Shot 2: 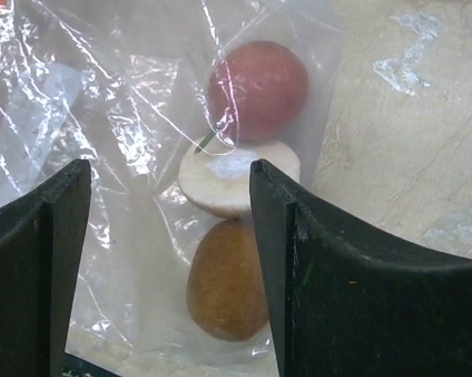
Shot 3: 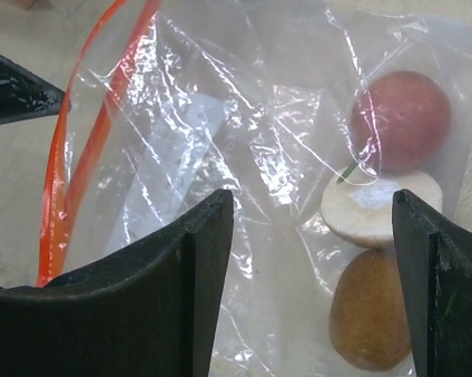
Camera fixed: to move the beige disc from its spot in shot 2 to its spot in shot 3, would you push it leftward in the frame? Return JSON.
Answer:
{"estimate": "no"}
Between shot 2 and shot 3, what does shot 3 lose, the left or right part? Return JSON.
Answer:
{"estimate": "right"}
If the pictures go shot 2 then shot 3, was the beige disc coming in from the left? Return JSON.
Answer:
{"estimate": "yes"}
